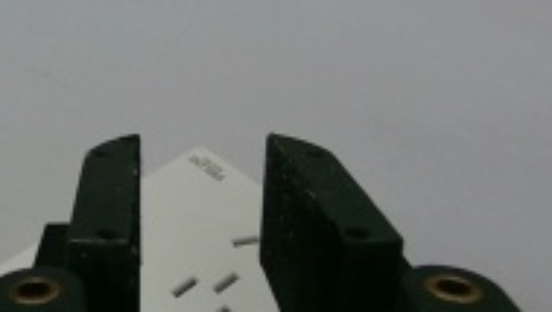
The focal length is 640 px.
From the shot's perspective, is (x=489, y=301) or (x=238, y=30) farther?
(x=238, y=30)

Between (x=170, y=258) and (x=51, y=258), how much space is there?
9.4 centimetres

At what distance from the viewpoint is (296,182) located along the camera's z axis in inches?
3.56

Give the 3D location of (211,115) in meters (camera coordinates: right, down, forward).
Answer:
(-0.027, -0.017, 0.263)

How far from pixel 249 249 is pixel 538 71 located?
6.80 inches

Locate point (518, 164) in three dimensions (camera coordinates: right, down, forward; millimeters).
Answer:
(84, 3, 248)

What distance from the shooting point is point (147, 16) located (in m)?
0.325

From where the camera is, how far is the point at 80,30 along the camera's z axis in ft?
1.024

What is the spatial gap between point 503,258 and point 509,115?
7.5 centimetres

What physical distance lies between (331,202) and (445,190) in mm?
161

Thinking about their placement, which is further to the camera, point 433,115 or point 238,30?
point 238,30

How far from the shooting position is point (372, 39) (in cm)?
30.9

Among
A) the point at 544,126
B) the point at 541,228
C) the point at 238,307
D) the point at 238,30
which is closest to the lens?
the point at 238,307

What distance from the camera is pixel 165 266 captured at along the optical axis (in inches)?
6.81

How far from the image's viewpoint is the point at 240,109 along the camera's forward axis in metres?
0.267

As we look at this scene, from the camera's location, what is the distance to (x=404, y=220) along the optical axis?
0.737 feet

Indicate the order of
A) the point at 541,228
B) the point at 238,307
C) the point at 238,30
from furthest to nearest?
the point at 238,30 → the point at 541,228 → the point at 238,307

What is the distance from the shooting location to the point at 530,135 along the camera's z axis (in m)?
0.260

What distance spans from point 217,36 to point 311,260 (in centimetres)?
23.8

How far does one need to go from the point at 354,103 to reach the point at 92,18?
0.476ft

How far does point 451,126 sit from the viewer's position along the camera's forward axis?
26.3 centimetres

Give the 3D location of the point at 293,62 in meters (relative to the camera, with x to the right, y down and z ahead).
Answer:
(0.007, -0.042, 0.294)

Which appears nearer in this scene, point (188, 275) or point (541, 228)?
point (188, 275)
